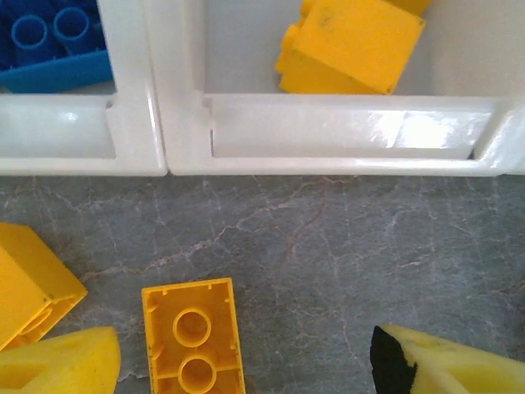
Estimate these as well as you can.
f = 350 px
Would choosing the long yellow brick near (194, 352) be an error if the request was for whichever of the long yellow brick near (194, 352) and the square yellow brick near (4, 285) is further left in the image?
yes
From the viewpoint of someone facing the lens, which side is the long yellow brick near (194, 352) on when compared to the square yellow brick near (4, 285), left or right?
left
